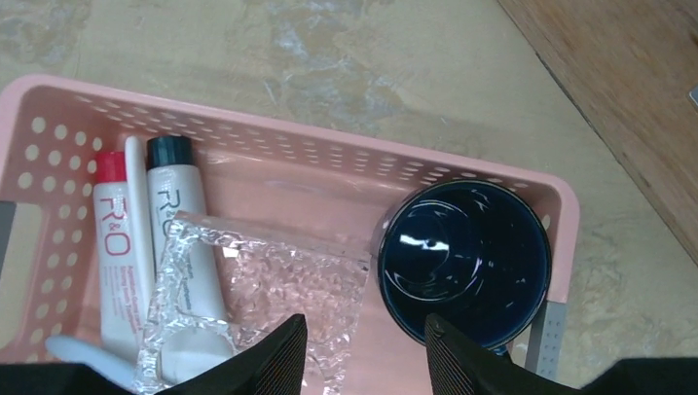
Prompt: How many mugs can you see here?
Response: Just one

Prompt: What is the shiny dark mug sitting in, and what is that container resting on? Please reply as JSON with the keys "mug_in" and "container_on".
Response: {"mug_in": "pink basket", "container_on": "mottled beige surface"}

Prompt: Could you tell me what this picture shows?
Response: Seen from above, a pink plastic basket on a mottled beige surface holds two white tubes with coloured caps, a crinkly clear plastic packet and a dark blue mug, with black gripper fingers reaching in at the bottom.

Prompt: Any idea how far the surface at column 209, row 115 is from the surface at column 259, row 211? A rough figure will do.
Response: About 92 mm.

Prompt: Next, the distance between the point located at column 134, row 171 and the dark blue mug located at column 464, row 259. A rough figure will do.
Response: About 209 mm.

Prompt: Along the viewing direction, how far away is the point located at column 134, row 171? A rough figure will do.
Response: About 254 mm.

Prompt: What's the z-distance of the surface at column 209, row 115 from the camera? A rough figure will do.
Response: About 215 mm.

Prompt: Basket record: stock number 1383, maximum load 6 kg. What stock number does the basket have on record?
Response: 1383

